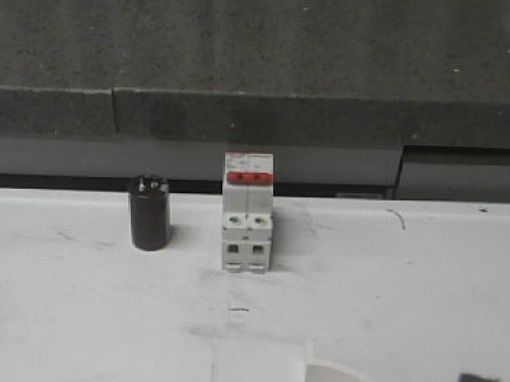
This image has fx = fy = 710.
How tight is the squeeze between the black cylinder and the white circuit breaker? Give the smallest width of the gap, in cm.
4
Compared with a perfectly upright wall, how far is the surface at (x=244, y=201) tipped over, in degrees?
4
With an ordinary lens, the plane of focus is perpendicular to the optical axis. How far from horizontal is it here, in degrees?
54
